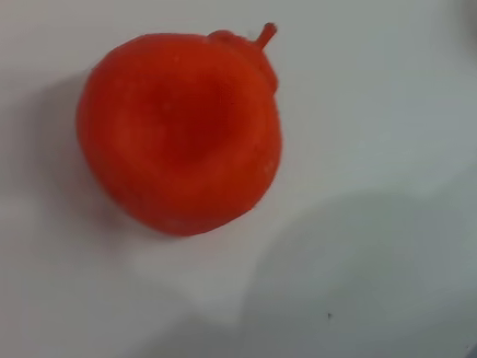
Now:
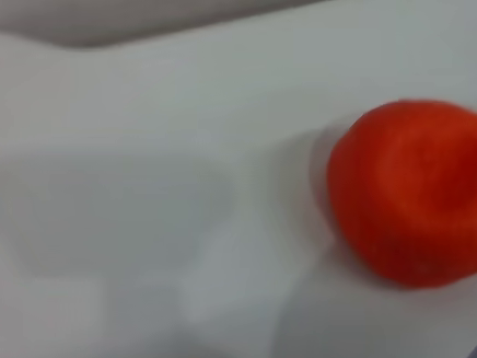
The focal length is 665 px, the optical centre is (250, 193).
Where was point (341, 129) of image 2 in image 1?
hidden
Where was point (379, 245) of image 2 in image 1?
[131, 208]
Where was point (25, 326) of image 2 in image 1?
out of view
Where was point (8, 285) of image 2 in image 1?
out of view
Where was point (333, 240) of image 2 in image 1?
[102, 201]
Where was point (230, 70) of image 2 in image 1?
out of view
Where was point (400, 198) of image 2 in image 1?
[140, 156]
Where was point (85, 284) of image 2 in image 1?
out of view
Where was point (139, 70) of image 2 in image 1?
out of view
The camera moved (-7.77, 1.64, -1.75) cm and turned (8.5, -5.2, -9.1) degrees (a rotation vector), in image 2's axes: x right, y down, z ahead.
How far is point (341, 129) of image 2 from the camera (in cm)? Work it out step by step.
Match in image 1: hidden, so can't triangulate
Depth by eye ≈ 32.9 cm
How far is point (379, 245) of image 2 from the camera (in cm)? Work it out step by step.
Match in image 1: (131, 208)
Lens distortion: small
Without the rotation = (131, 208) rotated by (-8.5, 5.2, 9.1) degrees = (183, 292)
Shift in x = 183 - 379 = -196 px
Pixels from centre = 183 - 250 = -67 px
Depth = (focal length × move right - pixels from centre × move ahead) / shift = (665 × (-7.77) - (-67) × (-1.75)) / (-196) = (-5167.05 - 117.25) / (-196) = -5284.3 / (-196) = 27.0 cm
